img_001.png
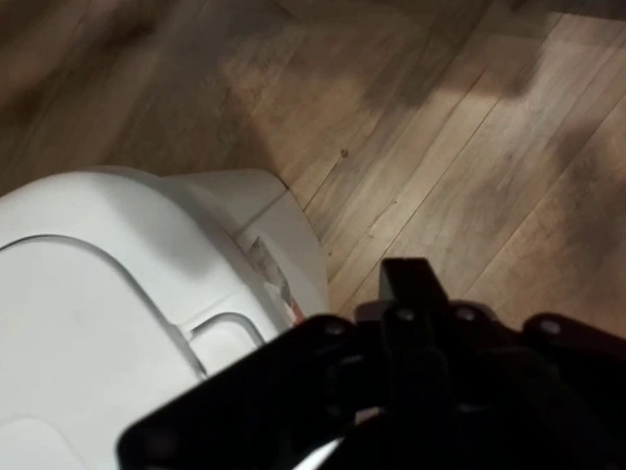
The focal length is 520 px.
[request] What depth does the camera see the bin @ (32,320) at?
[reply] 27.2 cm
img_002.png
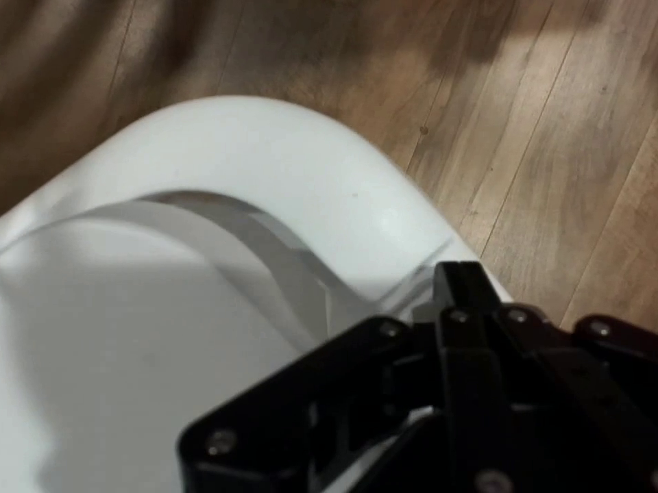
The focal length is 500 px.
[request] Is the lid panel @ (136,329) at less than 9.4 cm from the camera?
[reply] Nope
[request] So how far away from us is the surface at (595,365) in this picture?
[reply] 9.6 cm
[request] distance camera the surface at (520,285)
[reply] 73.9 cm
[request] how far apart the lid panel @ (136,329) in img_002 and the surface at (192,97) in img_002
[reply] 64.5 cm
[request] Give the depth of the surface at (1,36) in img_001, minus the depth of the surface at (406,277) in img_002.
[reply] 64.9 cm
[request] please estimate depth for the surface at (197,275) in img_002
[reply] 18.1 cm
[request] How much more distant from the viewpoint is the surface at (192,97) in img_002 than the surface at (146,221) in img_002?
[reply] 58.5 cm
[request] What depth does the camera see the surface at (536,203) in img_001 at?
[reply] 83.2 cm
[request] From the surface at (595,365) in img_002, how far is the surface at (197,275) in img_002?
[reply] 13.1 cm
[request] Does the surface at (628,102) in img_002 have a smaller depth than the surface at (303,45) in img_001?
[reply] Yep
